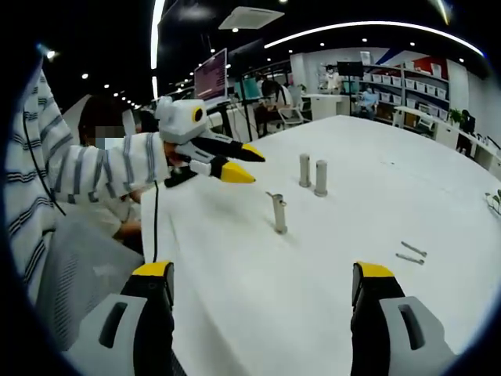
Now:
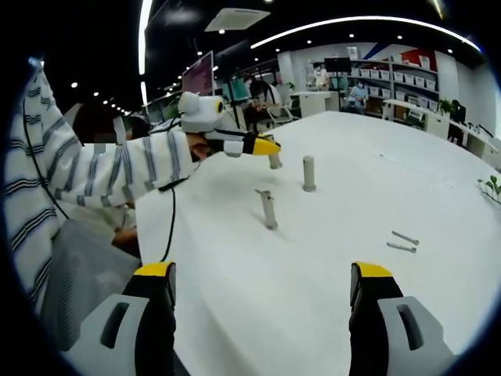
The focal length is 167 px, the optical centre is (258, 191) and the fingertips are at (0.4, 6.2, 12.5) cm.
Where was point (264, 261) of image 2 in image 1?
[272, 265]
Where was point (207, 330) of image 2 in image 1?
[206, 331]
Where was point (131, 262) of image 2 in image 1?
[133, 258]
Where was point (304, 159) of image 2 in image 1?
[318, 163]
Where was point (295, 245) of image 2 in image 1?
[304, 251]
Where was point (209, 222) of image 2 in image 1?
[217, 222]
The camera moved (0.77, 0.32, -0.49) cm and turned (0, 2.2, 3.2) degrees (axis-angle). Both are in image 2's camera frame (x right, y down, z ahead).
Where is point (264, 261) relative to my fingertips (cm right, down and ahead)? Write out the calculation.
Match in image 1: (272, 265)
Lens distortion: small
Corrected for the turn = (272, 265) rotated by (0, -2.2, -3.2) degrees = (270, 264)
Shift in x = 270 - 264 = 6 px, too small to triangulate
Depth by eye ≈ 20.3 cm
Right of the camera ≈ 0.9 cm
Down from the camera ≈ 9.0 cm
From the fingertips = (right, down, depth) - fingertips = (0.9, 9.0, 20.3) - (0.4, 6.2, 12.5) = (0.5, 2.8, 7.8) cm
If I closed now, would that point be between the fingertips? no
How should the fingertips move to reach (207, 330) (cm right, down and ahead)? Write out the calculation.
Match in image 1: (206, 331)
Lens distortion: too large to triangulate
Depth by eye ≈ 13.2 cm
Right of the camera ≈ -5.7 cm
Down from the camera ≈ 15.5 cm
From the fingertips = (right, down, depth) - fingertips = (-5.7, 15.5, 13.2) - (0.4, 6.2, 12.5) = (-6.1, 9.3, 0.7) cm
If I closed now, would that point be between the fingertips? no
